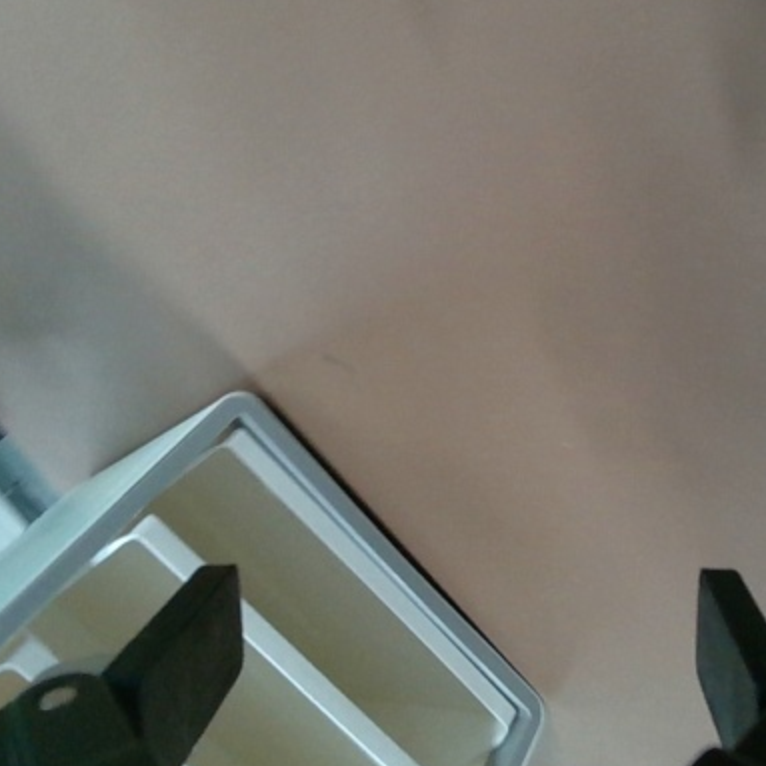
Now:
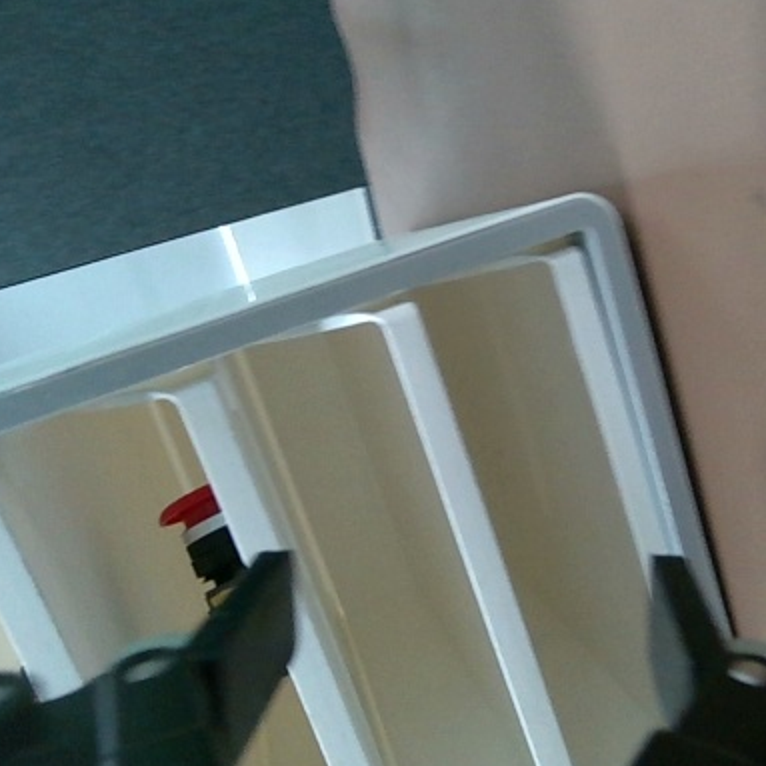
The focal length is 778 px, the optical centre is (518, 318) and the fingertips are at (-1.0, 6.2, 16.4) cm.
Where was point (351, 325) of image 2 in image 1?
[116, 549]
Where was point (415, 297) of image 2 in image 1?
[150, 509]
